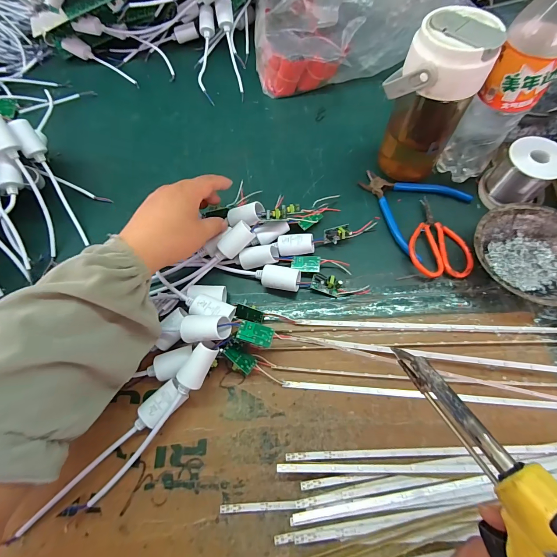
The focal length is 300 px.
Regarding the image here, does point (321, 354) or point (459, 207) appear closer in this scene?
point (321, 354)

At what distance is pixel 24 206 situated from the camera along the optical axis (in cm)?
39.9

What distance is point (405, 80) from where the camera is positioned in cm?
30.3

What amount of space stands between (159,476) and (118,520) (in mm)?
49

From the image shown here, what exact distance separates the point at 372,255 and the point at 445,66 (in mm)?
211

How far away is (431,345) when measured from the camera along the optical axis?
336 millimetres

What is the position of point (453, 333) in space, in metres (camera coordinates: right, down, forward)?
(0.196, 0.061, 0.342)

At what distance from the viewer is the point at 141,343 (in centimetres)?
28.9

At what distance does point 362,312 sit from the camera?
1.189 feet

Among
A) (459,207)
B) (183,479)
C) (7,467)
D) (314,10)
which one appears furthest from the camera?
(314,10)

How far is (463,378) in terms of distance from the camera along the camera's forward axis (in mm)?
305

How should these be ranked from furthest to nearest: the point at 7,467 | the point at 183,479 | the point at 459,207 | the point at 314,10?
the point at 314,10 → the point at 459,207 → the point at 183,479 → the point at 7,467

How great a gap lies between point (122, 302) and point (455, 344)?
0.343 metres

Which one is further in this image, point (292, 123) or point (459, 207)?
point (292, 123)

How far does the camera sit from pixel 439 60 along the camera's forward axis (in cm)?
27.4

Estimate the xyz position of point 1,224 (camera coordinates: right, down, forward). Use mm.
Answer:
(-357, -71, 385)

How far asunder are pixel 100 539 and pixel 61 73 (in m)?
0.757

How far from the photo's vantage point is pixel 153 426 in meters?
0.305

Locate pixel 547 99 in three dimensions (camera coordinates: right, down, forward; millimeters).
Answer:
(386, -257, 417)

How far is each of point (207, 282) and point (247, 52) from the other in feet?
1.599

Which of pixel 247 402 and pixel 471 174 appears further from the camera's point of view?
pixel 471 174

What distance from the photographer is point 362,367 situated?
0.337 meters

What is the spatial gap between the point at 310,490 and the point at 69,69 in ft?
2.677
